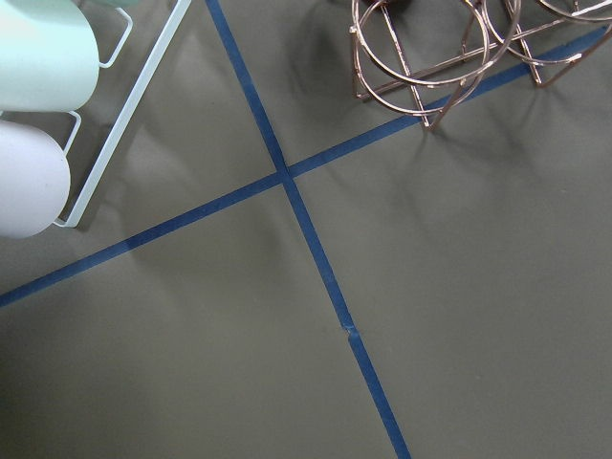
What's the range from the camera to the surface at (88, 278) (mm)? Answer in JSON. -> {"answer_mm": 379}
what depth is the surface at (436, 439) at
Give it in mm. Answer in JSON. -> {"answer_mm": 344}
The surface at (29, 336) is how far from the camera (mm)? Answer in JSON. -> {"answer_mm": 385}
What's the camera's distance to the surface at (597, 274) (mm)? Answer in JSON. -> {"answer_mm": 331}
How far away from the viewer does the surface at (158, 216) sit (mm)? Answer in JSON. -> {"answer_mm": 371}
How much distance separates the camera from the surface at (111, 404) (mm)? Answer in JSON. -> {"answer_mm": 376}
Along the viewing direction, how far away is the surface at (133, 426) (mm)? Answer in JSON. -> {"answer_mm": 373}
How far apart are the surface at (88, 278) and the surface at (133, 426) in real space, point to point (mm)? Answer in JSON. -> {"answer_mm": 131}
